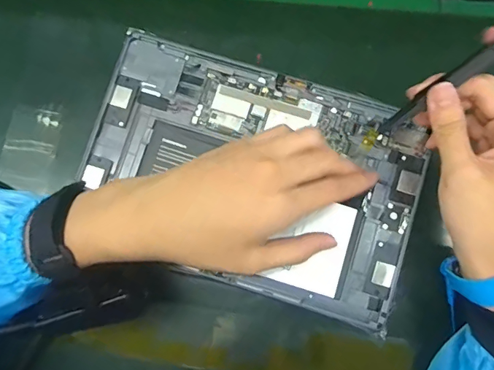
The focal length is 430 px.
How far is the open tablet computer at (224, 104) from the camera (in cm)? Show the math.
Endpoints: (90, 135), (410, 238)
Real span ≈ 26.0 cm
Apparent span = √((410 − 90)² + (238 − 135)²) = 336 px
Distance from the camera = focal length × real span / apparent span = 430 × 26.0 / 336 = 33.3 cm
